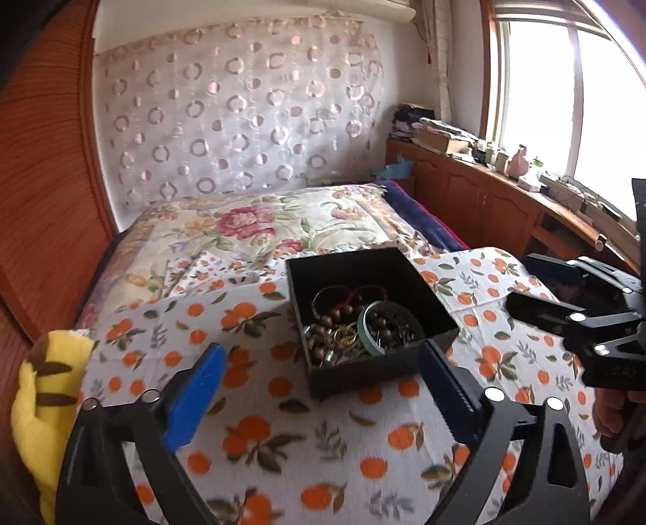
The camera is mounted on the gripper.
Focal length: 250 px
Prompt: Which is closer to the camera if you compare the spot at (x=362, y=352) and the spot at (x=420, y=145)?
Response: Pretty sure it's the spot at (x=362, y=352).

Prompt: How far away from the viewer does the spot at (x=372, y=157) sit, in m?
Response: Maybe 2.01 m.

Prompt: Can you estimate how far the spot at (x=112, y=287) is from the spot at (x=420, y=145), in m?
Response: About 2.07 m.

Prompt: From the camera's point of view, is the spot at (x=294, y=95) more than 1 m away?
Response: Yes

